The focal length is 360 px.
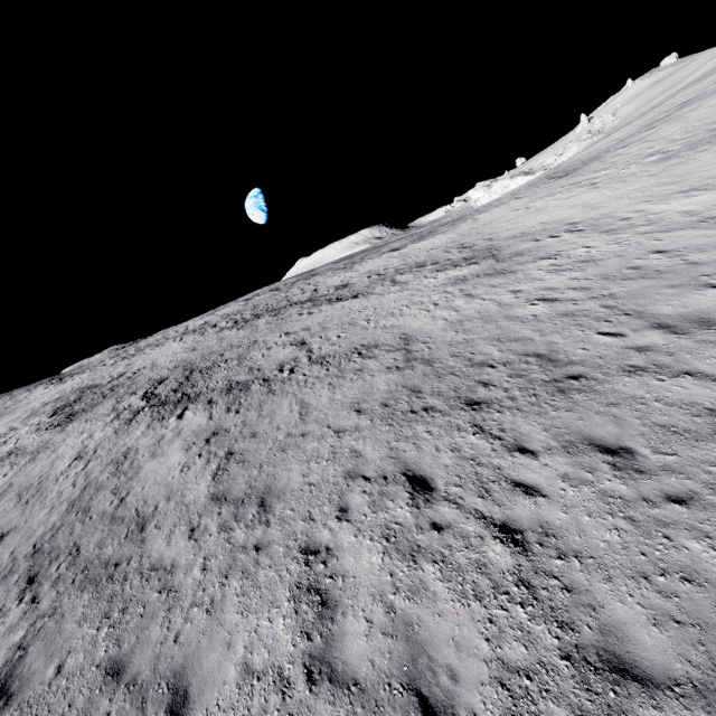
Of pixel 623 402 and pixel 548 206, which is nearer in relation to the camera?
pixel 623 402

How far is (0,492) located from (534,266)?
89.1 feet

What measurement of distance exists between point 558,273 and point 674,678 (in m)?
15.2

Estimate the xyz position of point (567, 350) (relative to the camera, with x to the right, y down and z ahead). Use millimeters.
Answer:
(6482, -225, 11062)

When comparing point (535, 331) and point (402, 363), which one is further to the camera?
point (402, 363)

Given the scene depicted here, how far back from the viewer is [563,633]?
202 inches

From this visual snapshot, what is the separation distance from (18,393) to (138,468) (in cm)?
7258

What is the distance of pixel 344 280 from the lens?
1494 inches

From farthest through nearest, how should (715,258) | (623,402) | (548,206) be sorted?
1. (548,206)
2. (715,258)
3. (623,402)

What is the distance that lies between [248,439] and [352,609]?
7.76 metres

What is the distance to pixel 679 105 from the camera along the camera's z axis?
36094 millimetres

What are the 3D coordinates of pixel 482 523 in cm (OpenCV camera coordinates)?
(244, 323, 702)

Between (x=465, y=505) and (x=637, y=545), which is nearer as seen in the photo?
(x=637, y=545)

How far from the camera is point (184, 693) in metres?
5.99

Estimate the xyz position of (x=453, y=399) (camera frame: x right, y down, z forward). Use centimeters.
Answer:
(290, 127, 1086)

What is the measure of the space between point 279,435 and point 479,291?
39.9 ft

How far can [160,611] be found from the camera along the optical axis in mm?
7551

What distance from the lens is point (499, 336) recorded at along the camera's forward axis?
43.8 feet

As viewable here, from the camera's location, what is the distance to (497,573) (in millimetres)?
6113

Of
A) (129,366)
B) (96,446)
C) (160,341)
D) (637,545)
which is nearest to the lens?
(637,545)

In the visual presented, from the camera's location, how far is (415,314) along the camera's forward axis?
18562mm

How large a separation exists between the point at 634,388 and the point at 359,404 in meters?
7.74

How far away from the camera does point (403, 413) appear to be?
36.5 ft
